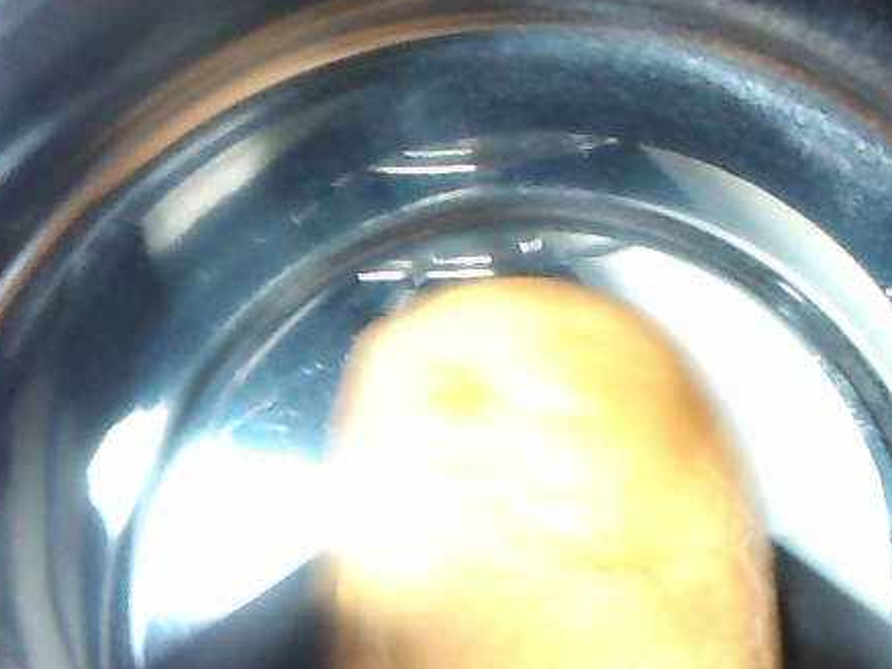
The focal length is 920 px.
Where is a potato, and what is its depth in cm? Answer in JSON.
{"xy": [556, 657], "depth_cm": 9.0}
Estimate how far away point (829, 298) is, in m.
0.16
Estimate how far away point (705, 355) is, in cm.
16.6
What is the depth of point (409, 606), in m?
0.10
